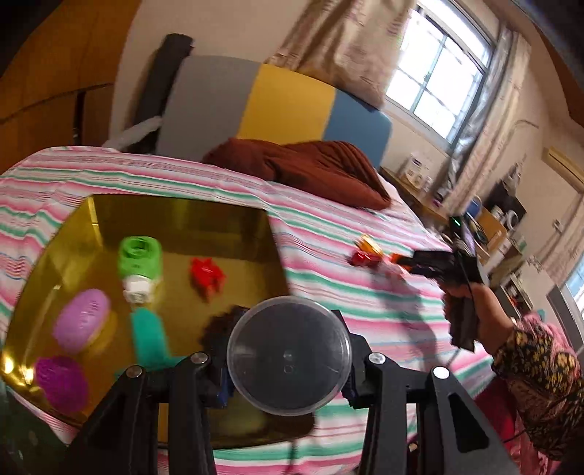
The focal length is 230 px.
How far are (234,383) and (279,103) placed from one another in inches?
42.12

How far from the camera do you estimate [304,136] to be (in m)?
0.950

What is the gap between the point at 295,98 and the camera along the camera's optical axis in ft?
2.803

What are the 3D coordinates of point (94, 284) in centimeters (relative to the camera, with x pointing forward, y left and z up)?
(19.1, 22.7, -3.4)

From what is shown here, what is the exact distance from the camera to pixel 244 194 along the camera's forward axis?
0.431 meters

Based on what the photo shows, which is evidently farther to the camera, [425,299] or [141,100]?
[141,100]

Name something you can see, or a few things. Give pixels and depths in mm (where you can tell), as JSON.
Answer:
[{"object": "gold mirrored tray", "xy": [183, 216], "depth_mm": 292}, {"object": "clear round plastic lid", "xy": [288, 356]}]

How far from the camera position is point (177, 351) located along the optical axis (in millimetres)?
185

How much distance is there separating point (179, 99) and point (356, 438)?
1210 mm

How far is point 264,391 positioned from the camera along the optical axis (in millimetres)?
75

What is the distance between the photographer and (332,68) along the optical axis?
817 mm

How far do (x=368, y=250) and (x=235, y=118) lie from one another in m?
0.831

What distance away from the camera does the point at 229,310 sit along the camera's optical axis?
0.240m

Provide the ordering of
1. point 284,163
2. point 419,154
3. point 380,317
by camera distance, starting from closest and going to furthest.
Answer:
point 380,317 → point 284,163 → point 419,154

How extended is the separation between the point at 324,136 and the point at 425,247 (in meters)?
0.696

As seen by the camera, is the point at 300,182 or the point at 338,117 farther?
the point at 338,117

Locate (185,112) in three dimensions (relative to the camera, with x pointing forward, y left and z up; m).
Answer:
(0.798, 0.459, 0.644)

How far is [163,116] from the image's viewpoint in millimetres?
781
